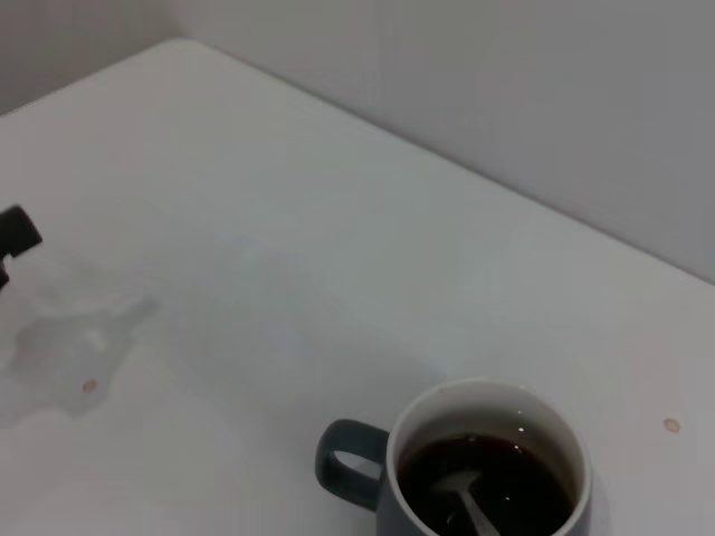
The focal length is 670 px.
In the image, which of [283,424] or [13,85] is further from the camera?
[13,85]

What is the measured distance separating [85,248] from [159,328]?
0.104 metres

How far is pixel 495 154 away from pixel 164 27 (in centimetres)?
41.2

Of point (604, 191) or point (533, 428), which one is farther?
point (604, 191)

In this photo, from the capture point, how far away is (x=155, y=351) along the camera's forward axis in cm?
42.0

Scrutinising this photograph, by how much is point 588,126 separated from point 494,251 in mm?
101

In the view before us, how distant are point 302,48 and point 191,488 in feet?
1.270

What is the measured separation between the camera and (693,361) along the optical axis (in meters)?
0.398

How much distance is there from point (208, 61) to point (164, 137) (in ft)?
0.422

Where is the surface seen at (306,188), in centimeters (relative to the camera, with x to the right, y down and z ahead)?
(-4.6, -6.4, 52.7)

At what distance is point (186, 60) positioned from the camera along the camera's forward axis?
0.674 meters

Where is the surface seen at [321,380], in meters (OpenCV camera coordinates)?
(-0.026, 0.066, 0.400)

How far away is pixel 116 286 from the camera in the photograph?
18.17 inches

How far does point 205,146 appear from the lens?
57.1 cm

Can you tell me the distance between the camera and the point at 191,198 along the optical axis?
524 millimetres

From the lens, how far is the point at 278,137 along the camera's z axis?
576 mm

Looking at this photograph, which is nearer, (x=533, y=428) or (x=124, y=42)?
(x=533, y=428)

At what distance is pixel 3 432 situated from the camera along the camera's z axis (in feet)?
1.263

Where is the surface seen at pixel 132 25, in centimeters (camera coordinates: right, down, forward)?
(-25.8, -27.2, 75.8)

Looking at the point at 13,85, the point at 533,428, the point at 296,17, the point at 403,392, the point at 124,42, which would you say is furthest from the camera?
the point at 13,85

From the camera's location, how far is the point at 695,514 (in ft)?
1.103

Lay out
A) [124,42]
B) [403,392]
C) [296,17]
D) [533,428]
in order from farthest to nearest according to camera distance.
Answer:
1. [124,42]
2. [296,17]
3. [403,392]
4. [533,428]

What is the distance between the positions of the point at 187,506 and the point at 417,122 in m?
0.337
